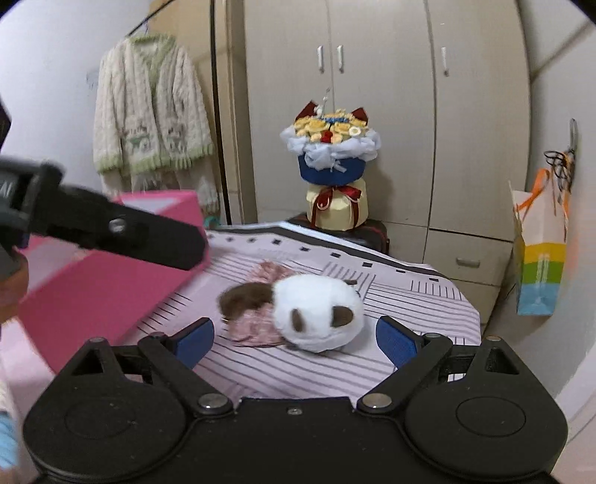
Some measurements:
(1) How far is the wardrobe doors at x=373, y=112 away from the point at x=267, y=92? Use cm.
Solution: 41.0 centimeters
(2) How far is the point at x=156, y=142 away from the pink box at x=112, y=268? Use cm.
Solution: 96.9 centimeters
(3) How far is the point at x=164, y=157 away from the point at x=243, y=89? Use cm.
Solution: 49.7 centimeters
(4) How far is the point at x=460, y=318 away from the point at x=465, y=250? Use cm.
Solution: 73.2 centimeters
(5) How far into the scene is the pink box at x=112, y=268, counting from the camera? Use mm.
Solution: 244 millimeters
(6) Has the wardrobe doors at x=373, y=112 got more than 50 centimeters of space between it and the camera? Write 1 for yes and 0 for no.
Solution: 1
